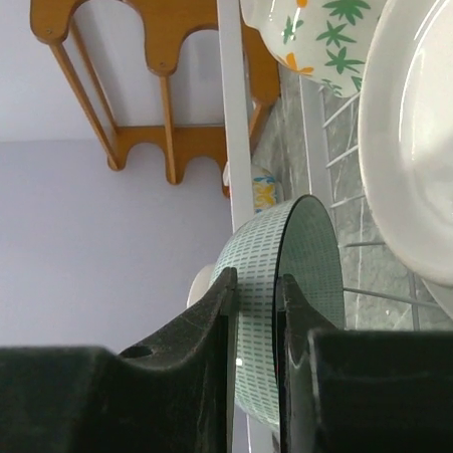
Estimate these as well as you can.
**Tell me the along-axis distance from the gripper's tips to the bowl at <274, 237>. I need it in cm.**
0.9cm or so.

